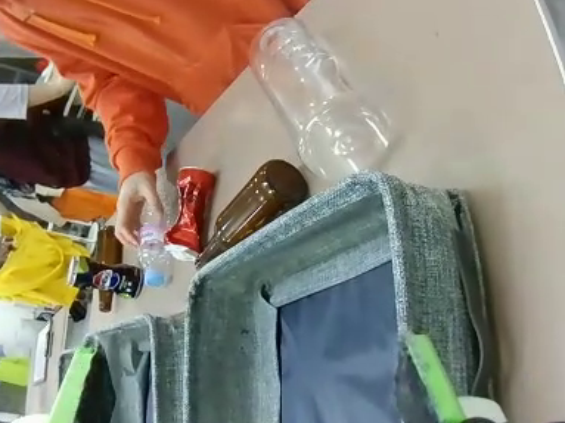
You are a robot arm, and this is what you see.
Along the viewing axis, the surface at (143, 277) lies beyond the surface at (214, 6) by 19.3 centimetres.
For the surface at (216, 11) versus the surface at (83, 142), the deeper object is the surface at (83, 142).
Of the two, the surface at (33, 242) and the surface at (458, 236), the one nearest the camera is the surface at (458, 236).
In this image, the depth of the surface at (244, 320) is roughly 53.8 centimetres.
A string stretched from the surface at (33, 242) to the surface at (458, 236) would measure 259.3 centimetres.
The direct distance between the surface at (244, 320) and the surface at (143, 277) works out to 46.0 centimetres.
